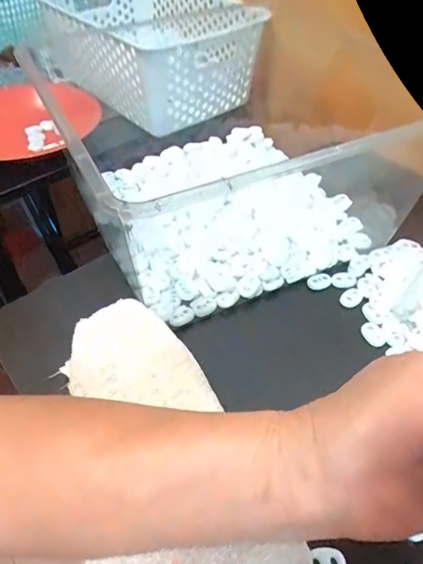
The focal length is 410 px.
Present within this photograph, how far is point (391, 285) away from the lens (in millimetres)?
382

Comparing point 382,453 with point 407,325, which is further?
point 407,325

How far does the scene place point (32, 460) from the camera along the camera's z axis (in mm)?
202

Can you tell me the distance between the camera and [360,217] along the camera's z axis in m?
0.444

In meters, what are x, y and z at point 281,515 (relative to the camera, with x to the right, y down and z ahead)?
(0.030, 0.101, 0.173)

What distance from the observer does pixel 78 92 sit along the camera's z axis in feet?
2.133

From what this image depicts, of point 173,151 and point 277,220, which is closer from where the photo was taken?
point 277,220

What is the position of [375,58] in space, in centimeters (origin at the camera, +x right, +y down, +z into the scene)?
(23.7, -32.2, 64.6)

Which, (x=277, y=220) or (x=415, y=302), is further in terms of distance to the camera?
(x=277, y=220)

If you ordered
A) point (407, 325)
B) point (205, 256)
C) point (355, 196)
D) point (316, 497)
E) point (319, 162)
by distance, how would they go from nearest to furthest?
point (316, 497), point (319, 162), point (407, 325), point (205, 256), point (355, 196)

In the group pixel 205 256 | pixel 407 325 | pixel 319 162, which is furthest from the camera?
pixel 205 256

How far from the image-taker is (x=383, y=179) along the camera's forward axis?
1.468ft

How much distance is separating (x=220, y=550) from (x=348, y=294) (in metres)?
0.242

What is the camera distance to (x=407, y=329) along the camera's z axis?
347 mm

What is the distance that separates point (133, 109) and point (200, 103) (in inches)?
3.57

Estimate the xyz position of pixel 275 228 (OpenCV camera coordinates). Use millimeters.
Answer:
(62, -52, 418)

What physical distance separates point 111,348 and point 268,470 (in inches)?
5.92

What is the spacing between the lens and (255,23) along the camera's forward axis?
576 millimetres

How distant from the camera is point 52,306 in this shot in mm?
388

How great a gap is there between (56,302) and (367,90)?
0.574 m

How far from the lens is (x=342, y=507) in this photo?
0.555ft

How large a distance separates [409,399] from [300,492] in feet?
0.200

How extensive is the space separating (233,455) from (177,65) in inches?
18.87
